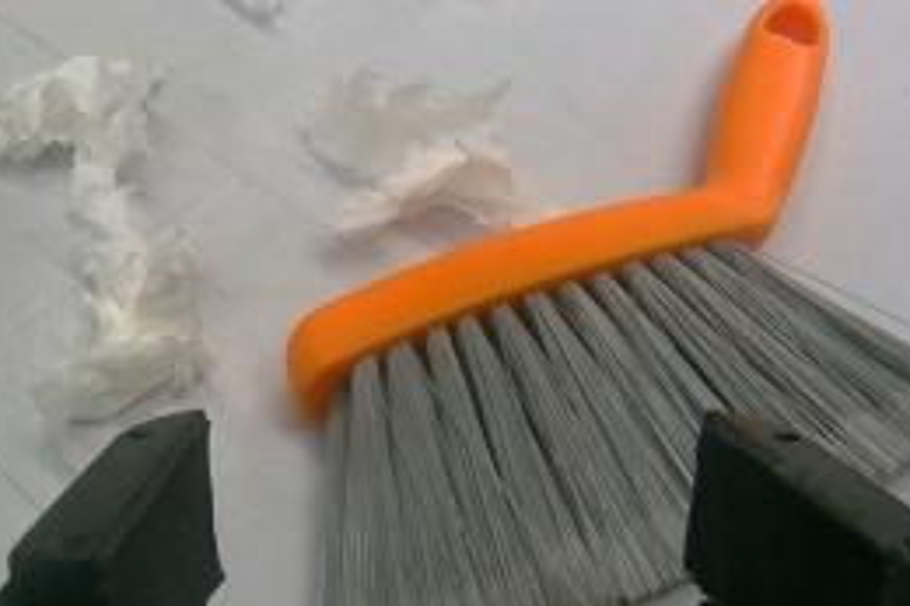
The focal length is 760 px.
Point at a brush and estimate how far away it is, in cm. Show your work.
Pixel: (516, 376)
Edges: (503, 236), (678, 579)
Size in the image = √((678 - 503)² + (579 - 236)²) = 385 px
Actual size ≈ 7.7 cm
Distance from the camera = focal length × actual size / size in the image = 760 × 7.7 / 385 = 15.2 cm
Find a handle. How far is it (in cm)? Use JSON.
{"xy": [561, 250], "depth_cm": 16.1}
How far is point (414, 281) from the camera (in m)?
0.157
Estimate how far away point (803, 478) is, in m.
0.077
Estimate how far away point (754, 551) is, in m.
0.083
